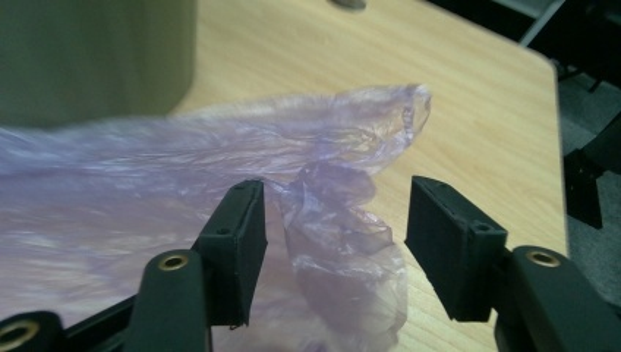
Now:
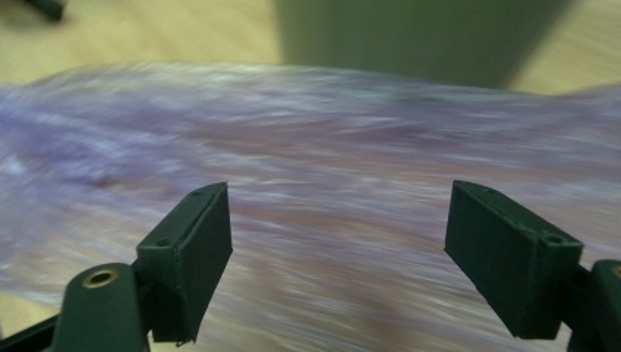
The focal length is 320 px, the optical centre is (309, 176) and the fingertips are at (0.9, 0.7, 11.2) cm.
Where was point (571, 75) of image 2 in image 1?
[238, 79]
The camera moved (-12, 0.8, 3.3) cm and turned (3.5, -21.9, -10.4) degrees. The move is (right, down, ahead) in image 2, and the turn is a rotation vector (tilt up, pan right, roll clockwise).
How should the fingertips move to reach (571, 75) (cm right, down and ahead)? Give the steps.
Match in image 1: (238, 79)
Lens distortion: small
Without the rotation = (238, 79) rotated by (-3.5, 21.9, 10.4) degrees = (378, 100)
Shift in x = 378 - 571 = -193 px
Pixels from centre = 378 - 309 = 69 px
Depth = (focal length * move right - pixels from centre * move ahead) / shift = (320 * (-12) - 69 * 3.3) / (-193) = (-3840 - 227.7) / (-193) = -4067.7 / (-193) = 21.1 cm
Right of the camera ≈ 17.5 cm
Down from the camera ≈ -6.7 cm
From the fingertips = (right, down, depth) - fingertips = (17.5, -6.7, 21.1) - (0.9, 0.7, 11.2) = (16.6, -7.4, 9.9) cm
Between the fingers? no
